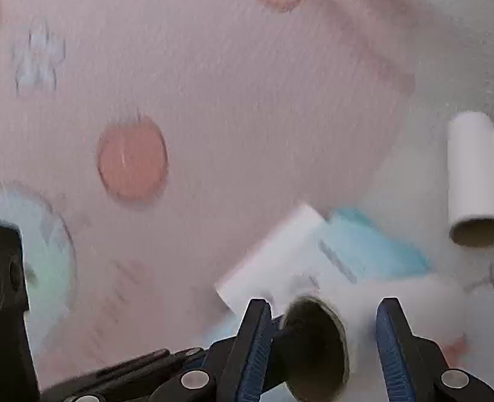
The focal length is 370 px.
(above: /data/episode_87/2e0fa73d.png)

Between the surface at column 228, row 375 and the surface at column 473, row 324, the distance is 7.2 inches.
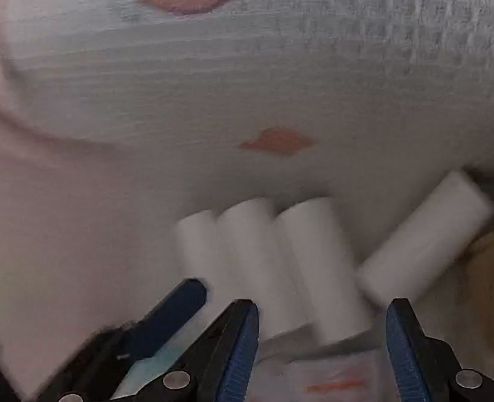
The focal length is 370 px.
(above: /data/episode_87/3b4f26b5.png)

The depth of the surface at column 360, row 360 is 9.3 inches.
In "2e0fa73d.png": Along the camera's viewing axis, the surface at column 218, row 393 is 3.1 inches out.
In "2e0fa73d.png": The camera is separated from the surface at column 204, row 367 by 3.5 inches.
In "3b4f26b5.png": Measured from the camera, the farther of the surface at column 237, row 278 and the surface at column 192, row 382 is the surface at column 237, row 278.
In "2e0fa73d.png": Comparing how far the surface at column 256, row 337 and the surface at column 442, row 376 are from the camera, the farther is the surface at column 256, row 337.
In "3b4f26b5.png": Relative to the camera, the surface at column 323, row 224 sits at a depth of 9.6 inches.
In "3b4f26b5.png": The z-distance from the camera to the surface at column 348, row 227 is 10.5 inches.
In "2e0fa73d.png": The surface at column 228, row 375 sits 3.3 inches from the camera.
